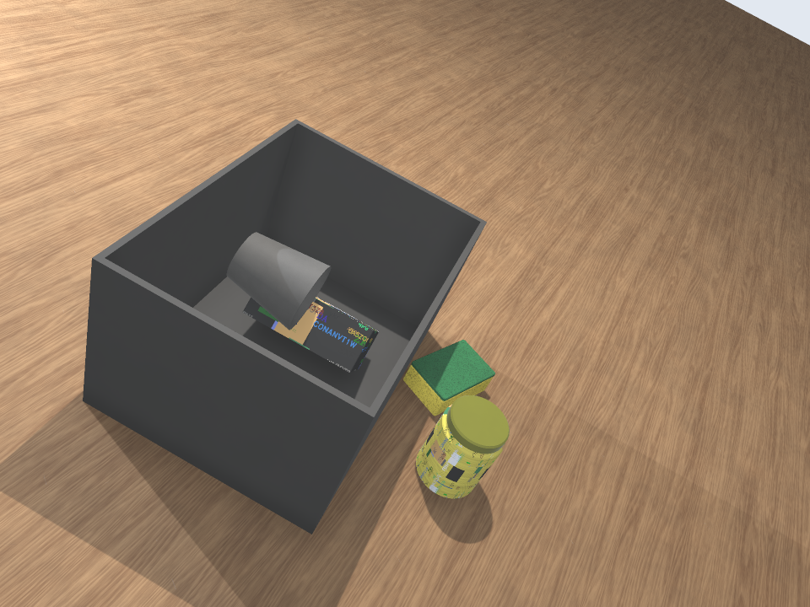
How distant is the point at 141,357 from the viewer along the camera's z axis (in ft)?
2.24

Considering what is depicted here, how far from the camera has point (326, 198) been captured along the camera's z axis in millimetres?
982

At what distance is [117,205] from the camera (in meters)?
1.02

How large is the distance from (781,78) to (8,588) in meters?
3.62

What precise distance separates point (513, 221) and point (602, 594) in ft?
2.53

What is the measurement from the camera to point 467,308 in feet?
3.72

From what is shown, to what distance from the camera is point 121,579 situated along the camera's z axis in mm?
649

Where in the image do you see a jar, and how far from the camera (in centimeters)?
(462, 446), 78.4 centimeters

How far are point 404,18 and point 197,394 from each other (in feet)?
5.40

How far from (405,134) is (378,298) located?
1.898 feet

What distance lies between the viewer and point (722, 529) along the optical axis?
97.4 cm

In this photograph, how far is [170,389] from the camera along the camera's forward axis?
69.7cm

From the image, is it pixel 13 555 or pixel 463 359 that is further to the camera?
pixel 463 359

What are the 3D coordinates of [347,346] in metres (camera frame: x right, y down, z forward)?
(-0.073, 0.055, 0.853)

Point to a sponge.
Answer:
(448, 376)

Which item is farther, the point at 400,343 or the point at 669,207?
the point at 669,207

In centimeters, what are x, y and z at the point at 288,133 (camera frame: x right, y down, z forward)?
(-15.8, -23.0, 91.6)

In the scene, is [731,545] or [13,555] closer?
[13,555]

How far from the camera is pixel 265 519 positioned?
0.74 metres
